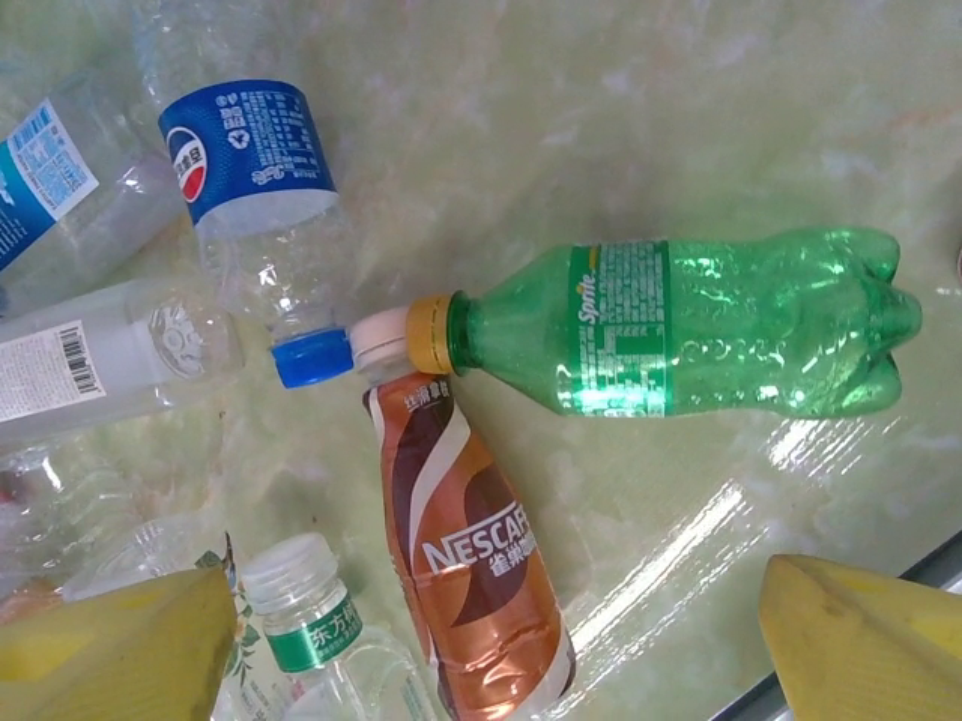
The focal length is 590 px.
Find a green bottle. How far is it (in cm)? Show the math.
Position in the image: (783, 323)
Opposite edges: (408, 322), (920, 322)
Size in the image = 920 - 408 = 512 px
Actual size ~ 16.3 cm
Depth = focal length * actual size / size in the image = 590 * 16.3 / 512 = 18.8 cm
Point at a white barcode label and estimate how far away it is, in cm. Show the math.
Position in the image: (48, 371)
Opposite edges: (34, 333), (53, 409)
Size in the image = sqrt((53 - 34)**2 + (409 - 333)**2) = 78 px
Actual size ~ 3.3 cm
Depth = focal length * actual size / size in the image = 590 * 3.3 / 78 = 25.0 cm
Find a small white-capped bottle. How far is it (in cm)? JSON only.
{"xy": [352, 672], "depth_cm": 26.6}
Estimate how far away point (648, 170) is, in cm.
22.5
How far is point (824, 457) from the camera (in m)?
0.227
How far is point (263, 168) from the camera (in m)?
0.211
